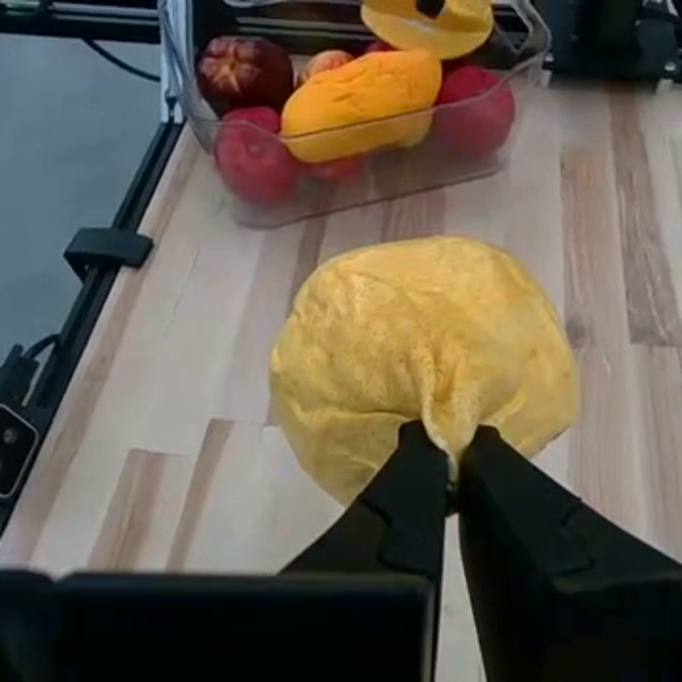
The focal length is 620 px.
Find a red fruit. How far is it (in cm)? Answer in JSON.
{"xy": [472, 124], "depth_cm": 44.0}
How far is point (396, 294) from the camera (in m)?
0.130
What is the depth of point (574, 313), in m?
0.427
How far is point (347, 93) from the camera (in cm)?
40.8
